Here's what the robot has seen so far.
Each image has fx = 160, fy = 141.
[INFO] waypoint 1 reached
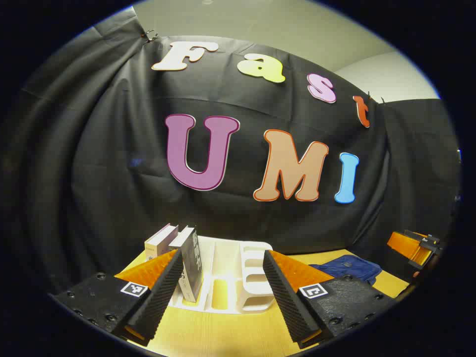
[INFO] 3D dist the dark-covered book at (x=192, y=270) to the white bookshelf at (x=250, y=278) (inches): 5.8
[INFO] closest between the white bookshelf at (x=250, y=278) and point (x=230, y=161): white bookshelf at (x=250, y=278)
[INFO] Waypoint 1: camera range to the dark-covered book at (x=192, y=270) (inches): 12.8
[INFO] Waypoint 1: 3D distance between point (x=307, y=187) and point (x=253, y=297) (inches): 20.4
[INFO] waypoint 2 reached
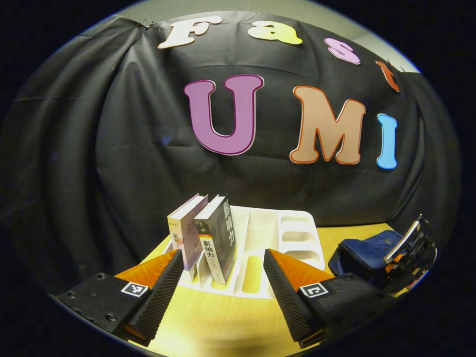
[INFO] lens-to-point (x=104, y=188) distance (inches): 17.9
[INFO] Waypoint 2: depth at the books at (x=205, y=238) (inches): 11.2
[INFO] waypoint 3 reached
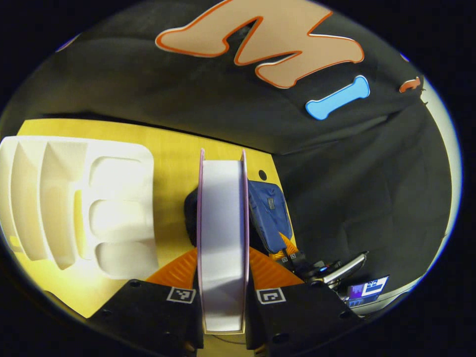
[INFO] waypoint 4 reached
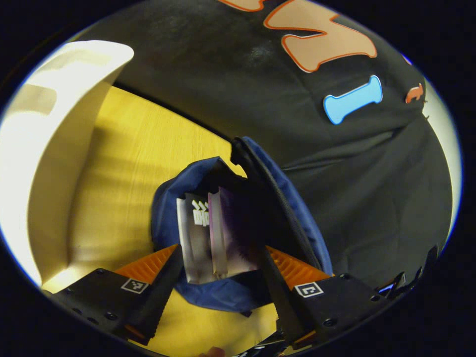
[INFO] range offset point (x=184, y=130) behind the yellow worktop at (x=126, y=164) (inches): 6.2
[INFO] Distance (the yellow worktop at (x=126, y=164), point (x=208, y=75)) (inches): 10.6
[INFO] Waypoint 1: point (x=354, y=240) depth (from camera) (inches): 28.8
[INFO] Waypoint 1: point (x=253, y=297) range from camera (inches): 10.0
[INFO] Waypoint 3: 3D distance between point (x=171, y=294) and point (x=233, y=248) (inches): 2.2
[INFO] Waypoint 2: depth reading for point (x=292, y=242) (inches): 12.9
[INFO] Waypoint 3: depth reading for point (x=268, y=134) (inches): 23.5
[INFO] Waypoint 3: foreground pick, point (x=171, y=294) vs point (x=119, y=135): point (x=171, y=294)
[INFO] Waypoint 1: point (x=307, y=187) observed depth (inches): 24.6
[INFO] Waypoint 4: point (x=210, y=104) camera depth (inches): 14.4
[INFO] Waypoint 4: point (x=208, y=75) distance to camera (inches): 10.8
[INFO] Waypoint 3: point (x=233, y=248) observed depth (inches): 4.0
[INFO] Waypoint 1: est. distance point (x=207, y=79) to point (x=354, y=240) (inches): 49.4
